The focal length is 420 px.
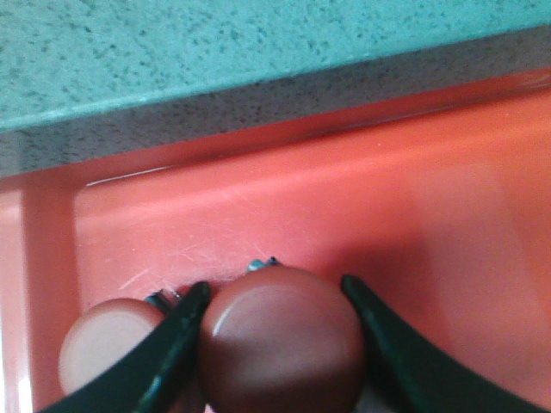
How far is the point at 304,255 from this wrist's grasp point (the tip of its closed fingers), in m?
0.10

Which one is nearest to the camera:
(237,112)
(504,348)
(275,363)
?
(275,363)

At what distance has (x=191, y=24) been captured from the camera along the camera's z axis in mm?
148

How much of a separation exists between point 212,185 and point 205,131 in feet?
0.20

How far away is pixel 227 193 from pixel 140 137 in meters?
0.07

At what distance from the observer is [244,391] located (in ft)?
0.26

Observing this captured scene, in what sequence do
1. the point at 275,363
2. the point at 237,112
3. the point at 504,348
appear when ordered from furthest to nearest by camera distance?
the point at 504,348, the point at 237,112, the point at 275,363

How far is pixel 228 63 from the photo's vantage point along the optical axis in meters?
0.14

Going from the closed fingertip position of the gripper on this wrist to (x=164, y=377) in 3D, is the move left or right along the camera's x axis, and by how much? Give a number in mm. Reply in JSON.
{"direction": "left", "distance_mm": 21}

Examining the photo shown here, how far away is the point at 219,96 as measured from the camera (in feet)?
0.48

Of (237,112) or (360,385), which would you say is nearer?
(360,385)

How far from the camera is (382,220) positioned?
222 mm

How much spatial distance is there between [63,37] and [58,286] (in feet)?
0.39

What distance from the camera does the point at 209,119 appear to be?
6.42 inches

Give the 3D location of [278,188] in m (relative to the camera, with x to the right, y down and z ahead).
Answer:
(0.003, -0.005, 0.227)

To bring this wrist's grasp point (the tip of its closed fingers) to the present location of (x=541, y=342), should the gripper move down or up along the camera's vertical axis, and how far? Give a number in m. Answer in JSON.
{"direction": "down", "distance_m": 0.038}

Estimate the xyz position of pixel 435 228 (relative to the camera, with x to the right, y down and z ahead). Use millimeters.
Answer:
(84, 16, 220)

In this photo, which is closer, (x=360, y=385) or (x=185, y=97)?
(x=360, y=385)

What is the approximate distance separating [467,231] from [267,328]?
0.553 ft

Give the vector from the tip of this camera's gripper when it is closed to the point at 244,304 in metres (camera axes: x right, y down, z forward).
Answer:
(-0.009, -0.010, -0.030)

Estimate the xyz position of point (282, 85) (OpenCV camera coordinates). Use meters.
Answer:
(0.004, -0.039, 0.149)

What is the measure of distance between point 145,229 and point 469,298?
168 millimetres

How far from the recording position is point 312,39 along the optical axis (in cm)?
14.6

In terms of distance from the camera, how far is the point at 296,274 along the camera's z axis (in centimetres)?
9.1

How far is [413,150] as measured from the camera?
23.1 cm

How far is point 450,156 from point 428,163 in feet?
0.04

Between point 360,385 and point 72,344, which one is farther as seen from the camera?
point 72,344
